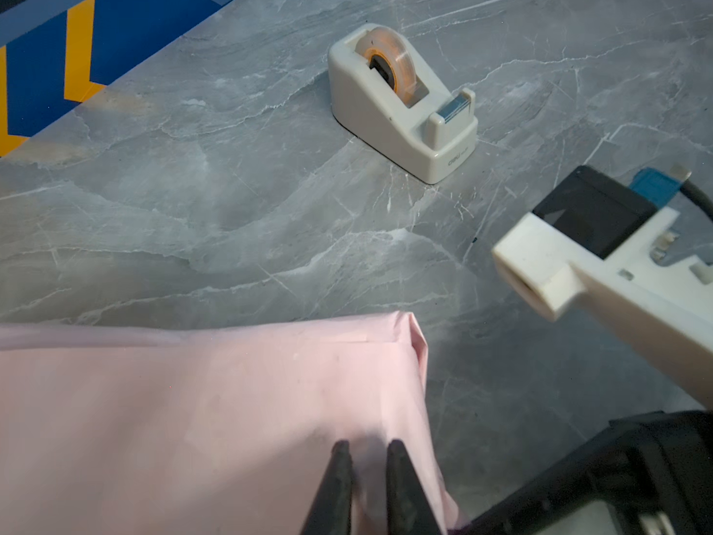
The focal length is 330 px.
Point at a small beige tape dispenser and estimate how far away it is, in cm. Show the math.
Pixel: (393, 103)
Opposite edges: (330, 48), (469, 156)
Size in the image = √((469 − 330)² + (156 − 48)²) = 176 px
Actual size ≈ 12.3 cm
Depth = focal length × actual size / size in the image = 330 × 12.3 / 176 = 23.1 cm
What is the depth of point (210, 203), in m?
0.25
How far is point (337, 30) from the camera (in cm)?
33.1
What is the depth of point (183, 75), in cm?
31.9
